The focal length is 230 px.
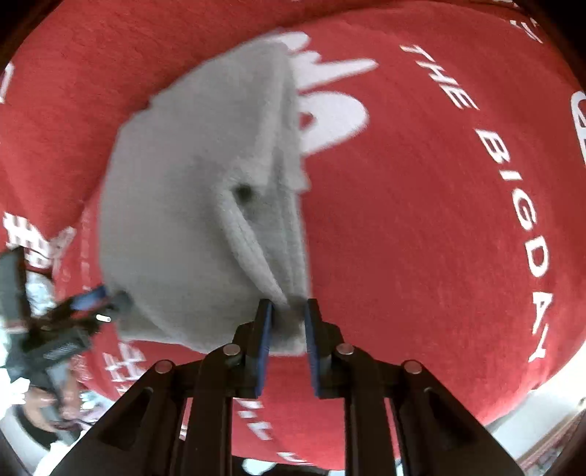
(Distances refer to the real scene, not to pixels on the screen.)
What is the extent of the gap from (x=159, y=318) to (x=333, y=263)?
15.6 cm

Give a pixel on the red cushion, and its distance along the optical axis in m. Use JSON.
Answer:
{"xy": [439, 219], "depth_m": 0.122}

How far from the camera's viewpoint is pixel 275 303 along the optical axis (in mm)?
130

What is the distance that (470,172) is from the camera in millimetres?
117

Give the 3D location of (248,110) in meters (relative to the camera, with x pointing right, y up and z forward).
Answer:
(-0.035, 0.118, 0.163)

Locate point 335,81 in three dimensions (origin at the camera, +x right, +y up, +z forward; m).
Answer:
(0.039, 0.144, 0.150)

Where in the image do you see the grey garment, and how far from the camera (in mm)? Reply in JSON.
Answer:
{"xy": [190, 205], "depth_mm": 176}

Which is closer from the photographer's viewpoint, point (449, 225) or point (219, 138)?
point (449, 225)

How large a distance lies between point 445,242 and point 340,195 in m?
0.077

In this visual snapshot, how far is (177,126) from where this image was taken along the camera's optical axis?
0.191 m

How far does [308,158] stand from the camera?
14.9cm

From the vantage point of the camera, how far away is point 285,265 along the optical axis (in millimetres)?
134

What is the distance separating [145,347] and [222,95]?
271 millimetres

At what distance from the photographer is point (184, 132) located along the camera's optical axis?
187 millimetres

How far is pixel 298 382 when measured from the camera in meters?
0.143

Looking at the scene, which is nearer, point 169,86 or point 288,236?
point 288,236

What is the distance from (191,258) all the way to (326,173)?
0.394ft

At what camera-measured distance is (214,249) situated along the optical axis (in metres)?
0.162
